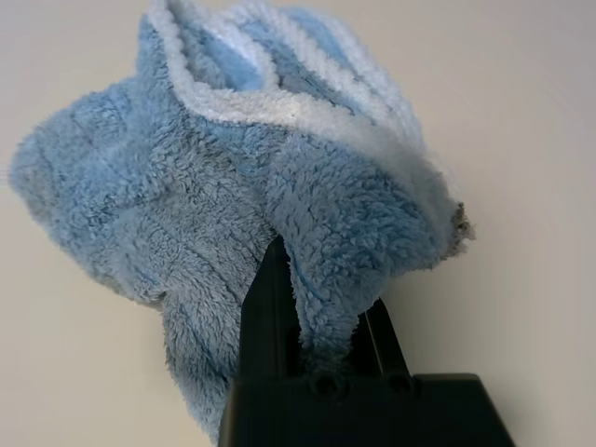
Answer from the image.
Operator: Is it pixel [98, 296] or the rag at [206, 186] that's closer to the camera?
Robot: the rag at [206, 186]
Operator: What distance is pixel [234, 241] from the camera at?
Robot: 0.120 metres
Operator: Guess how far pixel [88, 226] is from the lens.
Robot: 0.126 metres
